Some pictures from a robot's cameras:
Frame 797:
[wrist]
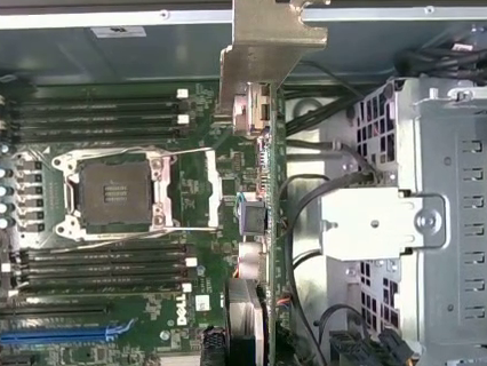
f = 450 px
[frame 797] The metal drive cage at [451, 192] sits 309mm from the camera.
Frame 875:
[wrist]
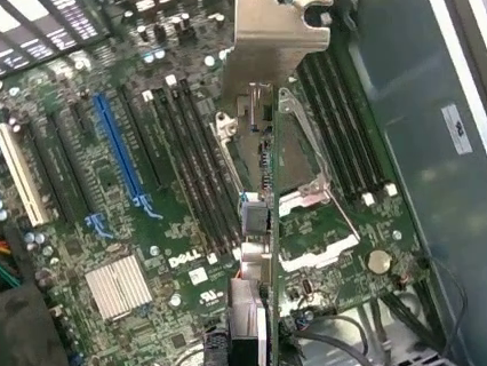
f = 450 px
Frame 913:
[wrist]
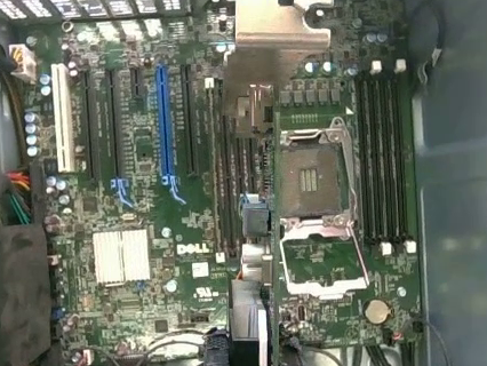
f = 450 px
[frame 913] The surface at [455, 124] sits 324mm from the camera.
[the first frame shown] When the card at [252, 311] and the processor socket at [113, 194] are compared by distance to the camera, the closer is the card.
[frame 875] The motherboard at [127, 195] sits 370mm from the camera.
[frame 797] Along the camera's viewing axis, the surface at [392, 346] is 289mm out.
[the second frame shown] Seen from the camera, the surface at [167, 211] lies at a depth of 372mm.
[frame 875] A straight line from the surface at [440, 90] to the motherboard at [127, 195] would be 243mm long.
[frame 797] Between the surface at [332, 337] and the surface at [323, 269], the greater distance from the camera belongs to the surface at [323, 269].
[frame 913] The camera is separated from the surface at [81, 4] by 349mm.
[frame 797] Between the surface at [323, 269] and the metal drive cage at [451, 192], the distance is 132mm.
